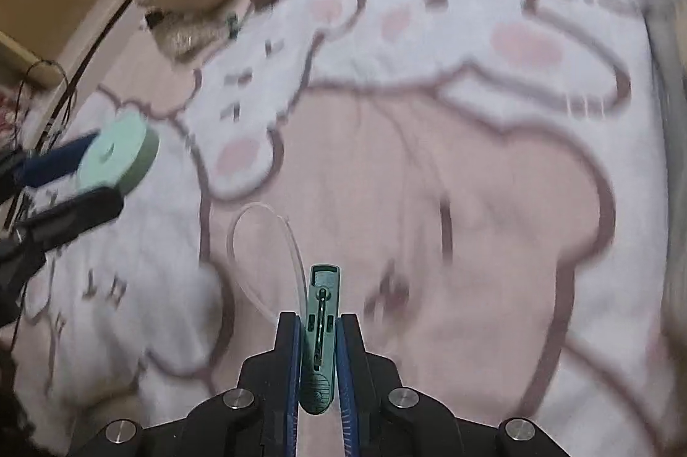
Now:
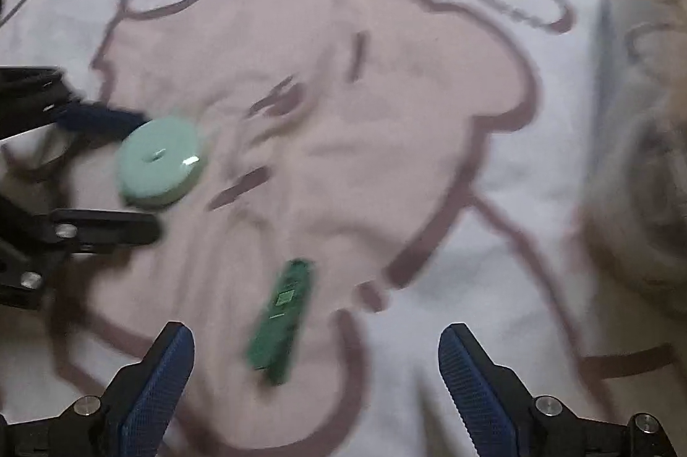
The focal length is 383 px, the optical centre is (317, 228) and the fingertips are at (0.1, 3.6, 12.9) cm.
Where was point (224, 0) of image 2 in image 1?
[303, 179]
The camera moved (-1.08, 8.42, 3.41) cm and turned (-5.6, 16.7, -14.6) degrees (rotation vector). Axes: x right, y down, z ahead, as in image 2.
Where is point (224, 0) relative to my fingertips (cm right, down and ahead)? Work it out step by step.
Match in image 1: (303, 179)
Lens distortion: too large to triangulate
Depth ≈ 23.3 cm
Right of the camera ≈ -6.7 cm
Down from the camera ≈ -16.4 cm
Offset = (right, down, depth) - fingertips = (-6.7, -16.4, 23.3) - (0.1, 3.6, 12.9) = (-6.8, -20.0, 10.4) cm
Between the fingers? no
